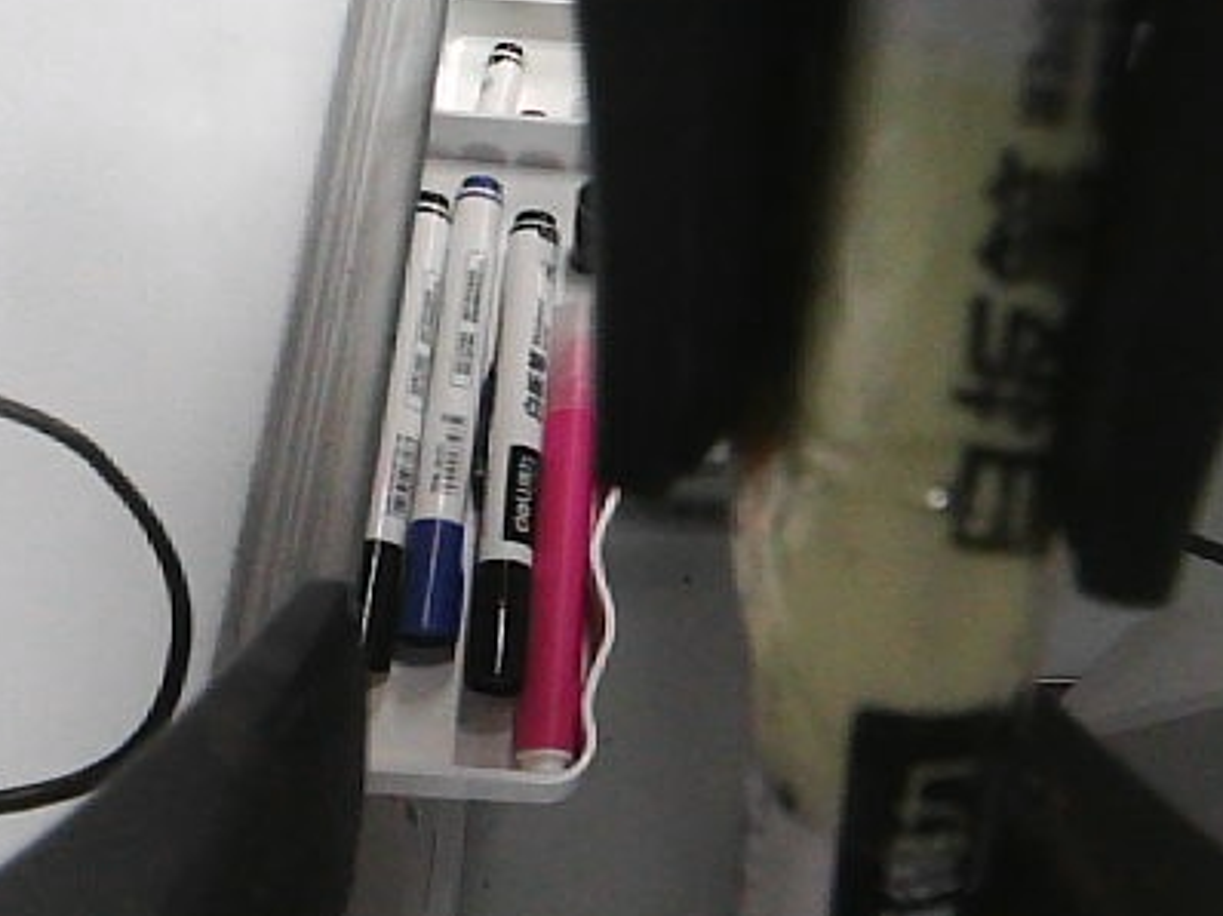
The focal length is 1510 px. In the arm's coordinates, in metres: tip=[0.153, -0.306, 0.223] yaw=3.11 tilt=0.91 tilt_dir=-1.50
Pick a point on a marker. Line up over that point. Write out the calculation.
Marker: pixel (981, 201)
Spot straight below the gripper: (611, 692)
Offset right in the picture ≈ 0.023 m
Offset up in the picture ≈ 0.010 m
Picture right, in the arm's axes = (cos(yaw), sin(yaw)) = (cos(3.11), sin(3.11)) = (-1.000, 0.032)
Picture up, in the arm's axes = (-sin(yaw), cos(yaw)) = (-0.032, -1.000)
Move = offset right · picture right + offset up · picture up = 0.023 · (-1.000, 0.032) + 0.010 · (-0.032, -1.000) = (-0.023, -0.009) m
Target = tip + move = (0.153, -0.306) + (-0.023, -0.009) = (0.130, -0.315) m
Distance to move = √((-0.023)² + (-0.009)²) = 0.025 m
Lined up before the move (within 0.02 m)? 0.025 ≥ 0.02, so no
